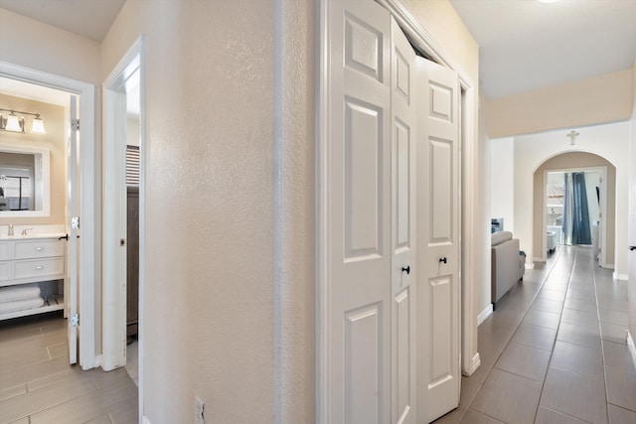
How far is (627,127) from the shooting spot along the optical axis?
4.89 m

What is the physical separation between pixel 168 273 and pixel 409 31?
1660 millimetres

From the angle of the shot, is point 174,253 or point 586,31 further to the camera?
point 586,31

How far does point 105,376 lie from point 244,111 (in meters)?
2.33

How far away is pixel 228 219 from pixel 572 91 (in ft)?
12.2

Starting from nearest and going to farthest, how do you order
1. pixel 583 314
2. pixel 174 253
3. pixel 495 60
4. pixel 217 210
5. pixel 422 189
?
pixel 217 210
pixel 174 253
pixel 422 189
pixel 495 60
pixel 583 314

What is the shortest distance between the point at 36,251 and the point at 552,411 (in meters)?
4.60

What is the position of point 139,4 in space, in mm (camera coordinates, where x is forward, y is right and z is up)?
(1647, -1010, 1177)

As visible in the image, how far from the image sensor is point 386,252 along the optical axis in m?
1.19

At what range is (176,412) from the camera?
131 cm

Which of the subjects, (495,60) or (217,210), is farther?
(495,60)

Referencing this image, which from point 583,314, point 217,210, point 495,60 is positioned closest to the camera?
point 217,210

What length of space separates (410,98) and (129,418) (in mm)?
2373

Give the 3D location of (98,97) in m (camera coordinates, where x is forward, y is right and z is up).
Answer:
(2.25, -1.70, 0.88)

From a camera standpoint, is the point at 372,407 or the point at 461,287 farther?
the point at 461,287

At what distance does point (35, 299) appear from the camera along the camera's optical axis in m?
3.07

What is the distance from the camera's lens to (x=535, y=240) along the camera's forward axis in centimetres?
695

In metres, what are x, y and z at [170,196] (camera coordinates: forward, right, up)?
(1.36, -0.69, 0.07)

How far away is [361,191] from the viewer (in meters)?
1.08

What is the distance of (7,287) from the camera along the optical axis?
2.99 m

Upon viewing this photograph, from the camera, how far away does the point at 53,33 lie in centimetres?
205

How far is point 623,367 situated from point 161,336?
3.28 metres

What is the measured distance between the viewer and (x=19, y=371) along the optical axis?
2.16m
